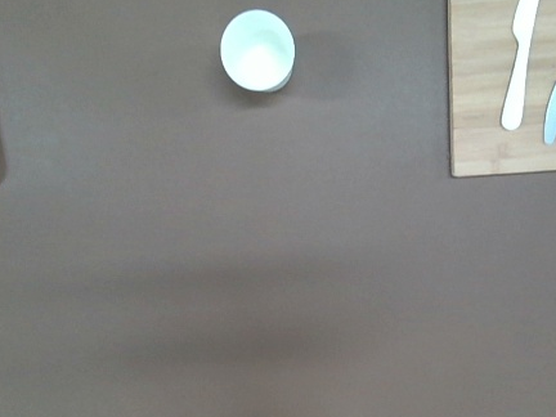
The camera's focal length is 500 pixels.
### Find the distance between the cup seen at x=258, y=49 and the camera.
About 525 mm

### Check whether the cup seen at x=258, y=49 measures more than 56 mm from side to side. (yes/no)
Yes

